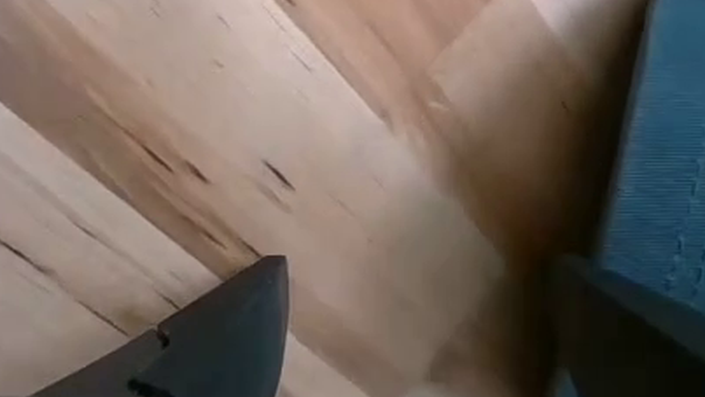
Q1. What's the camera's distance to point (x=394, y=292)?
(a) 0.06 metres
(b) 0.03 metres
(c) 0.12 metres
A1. c

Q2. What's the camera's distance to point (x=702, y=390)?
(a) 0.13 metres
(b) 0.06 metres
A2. b

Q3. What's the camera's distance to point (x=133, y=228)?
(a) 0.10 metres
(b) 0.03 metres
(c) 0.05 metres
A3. a

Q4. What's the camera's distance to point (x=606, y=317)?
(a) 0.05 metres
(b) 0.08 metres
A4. b

